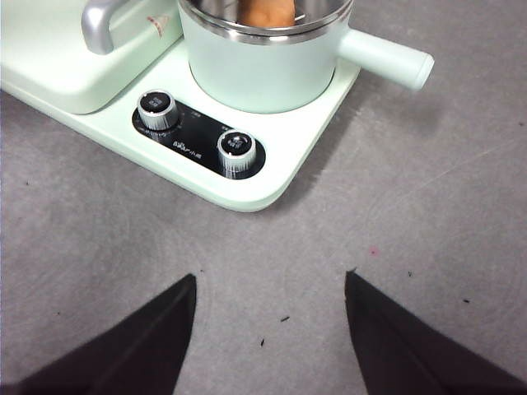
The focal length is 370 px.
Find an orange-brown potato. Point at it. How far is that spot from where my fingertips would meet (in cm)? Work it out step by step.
Where the fingertips would meet: at (273, 285), depth ≈ 12.3 cm
Orange-brown potato: at (268, 12), depth ≈ 31.7 cm
Ahead = object depth − fingertip depth = 31.7 − 12.3 = 19.4 cm
Right of the fingertips ≈ -0.3 cm
Down from the fingertips ≈ -18.6 cm
Distance = √(ahead² + right² + down²) = √(19.4² + (-0.3)² + (-18.6)²) = 26.9 cm
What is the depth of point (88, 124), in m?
0.344
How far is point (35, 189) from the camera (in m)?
0.368
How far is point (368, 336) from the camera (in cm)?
9.9
